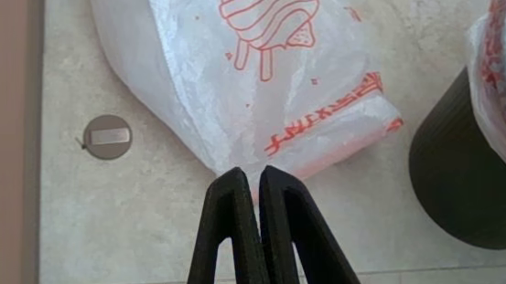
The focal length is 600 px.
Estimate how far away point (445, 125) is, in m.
0.602
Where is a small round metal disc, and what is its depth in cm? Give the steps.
Position in the image: (109, 131)
Edge pixels: (83, 137), (131, 137)
Size in the image = 131 - 83 = 48 px
True size ≈ 5.8 cm
Distance = focal length * true size / size in the image = 600 * 5.8 / 48 = 72.5 cm
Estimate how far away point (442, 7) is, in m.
0.829
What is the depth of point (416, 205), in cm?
72.5
